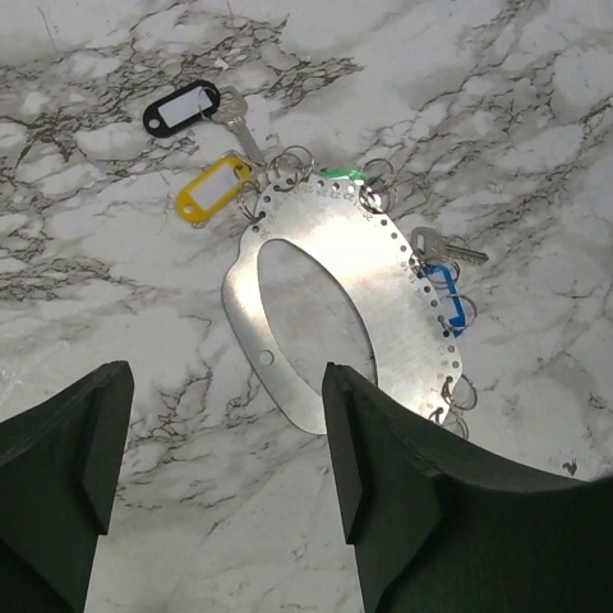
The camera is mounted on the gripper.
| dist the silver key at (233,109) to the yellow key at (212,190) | 5.4 centimetres |
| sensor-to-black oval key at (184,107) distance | 29.3 centimetres |
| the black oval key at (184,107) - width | 2.2 centimetres |
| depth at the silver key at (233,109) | 29.9 centimetres |
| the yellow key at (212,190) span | 5.1 centimetres |
